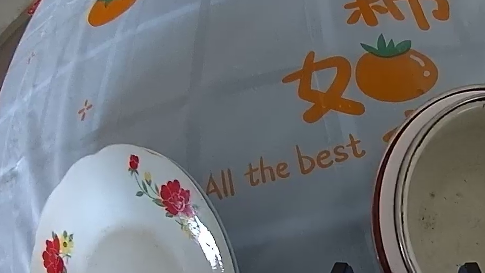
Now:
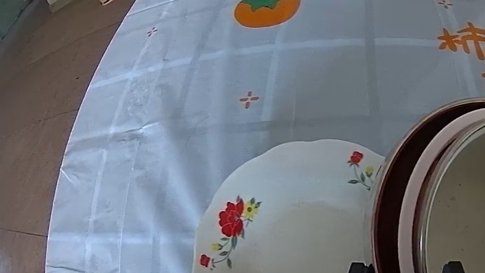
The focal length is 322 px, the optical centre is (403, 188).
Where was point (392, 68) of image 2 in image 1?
[225, 26]
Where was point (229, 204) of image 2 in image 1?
[47, 242]
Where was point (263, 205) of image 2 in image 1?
[76, 237]
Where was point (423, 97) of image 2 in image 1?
[257, 53]
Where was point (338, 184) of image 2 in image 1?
[130, 200]
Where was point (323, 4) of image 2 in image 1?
out of view
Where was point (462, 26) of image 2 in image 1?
out of view
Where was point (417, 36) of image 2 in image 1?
out of view
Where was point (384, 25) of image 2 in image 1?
out of view
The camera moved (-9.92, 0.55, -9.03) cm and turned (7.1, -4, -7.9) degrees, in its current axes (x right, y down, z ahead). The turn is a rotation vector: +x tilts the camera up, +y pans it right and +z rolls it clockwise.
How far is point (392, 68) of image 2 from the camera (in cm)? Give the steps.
Same point in image 1: (225, 26)
Lens distortion: too large to triangulate
Depth ≈ 32.0 cm
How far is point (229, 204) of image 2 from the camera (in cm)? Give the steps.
Same point in image 1: (47, 242)
Lens distortion: too large to triangulate
Depth ≈ 20.8 cm
